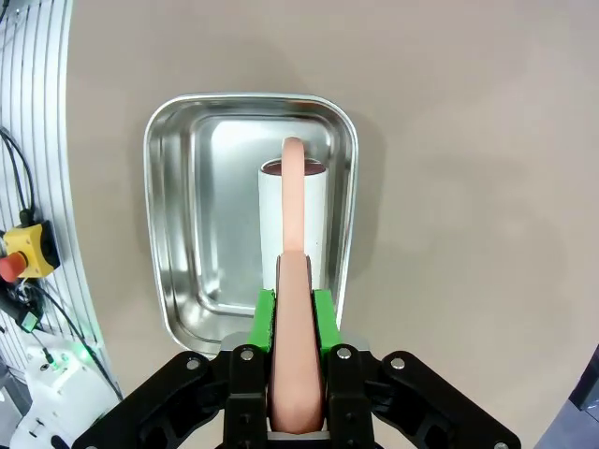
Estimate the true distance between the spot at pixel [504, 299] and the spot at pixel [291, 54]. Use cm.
27.9 cm
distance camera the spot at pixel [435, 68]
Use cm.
21.4 cm
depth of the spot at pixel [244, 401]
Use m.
0.083 m
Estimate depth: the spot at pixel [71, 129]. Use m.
0.241 m
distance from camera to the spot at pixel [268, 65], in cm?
22.1 cm
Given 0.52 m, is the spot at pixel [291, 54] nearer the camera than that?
yep
